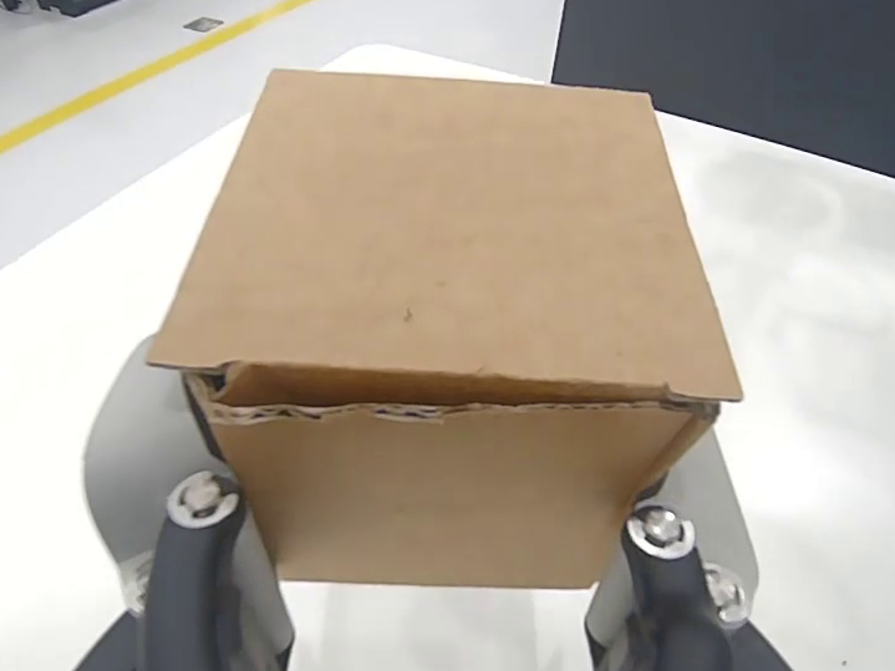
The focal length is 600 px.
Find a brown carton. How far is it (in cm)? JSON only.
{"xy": [440, 326], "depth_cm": 8.7}
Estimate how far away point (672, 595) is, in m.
0.085
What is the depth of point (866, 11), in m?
0.803
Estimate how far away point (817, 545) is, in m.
0.258
